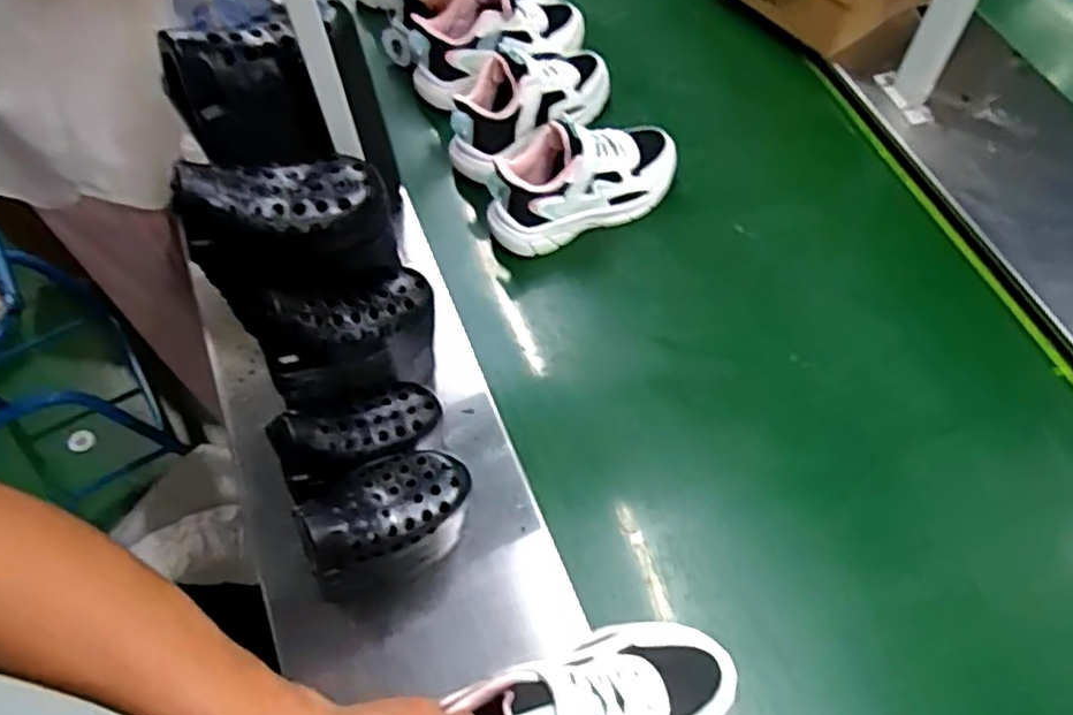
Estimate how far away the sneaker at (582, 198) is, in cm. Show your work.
Opposite edges: (485, 218), (675, 144)
Physical size parallel to the image plane ≈ 22.2 cm
Size in pixels = sqrt((675 - 485)^2 + (218 - 144)^2) = 204 px
Focal length ≈ 720 px
Depth = focal length * physical size / size in pixels = 720 * 22.2 / 204 = 78.4 cm
